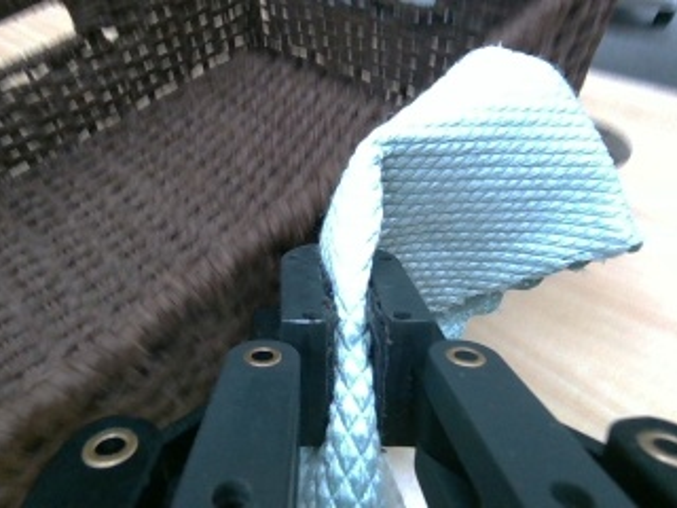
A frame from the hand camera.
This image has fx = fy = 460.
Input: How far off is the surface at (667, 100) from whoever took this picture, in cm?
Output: about 33.5 centimetres
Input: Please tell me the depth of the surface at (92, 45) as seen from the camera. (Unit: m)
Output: about 0.286 metres
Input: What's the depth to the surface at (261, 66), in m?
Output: about 0.360 metres
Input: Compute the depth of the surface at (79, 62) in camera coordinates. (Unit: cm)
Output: about 28.5 centimetres
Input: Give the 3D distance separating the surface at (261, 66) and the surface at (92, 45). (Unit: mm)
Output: about 125 millimetres
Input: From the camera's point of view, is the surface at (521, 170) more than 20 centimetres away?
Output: nope
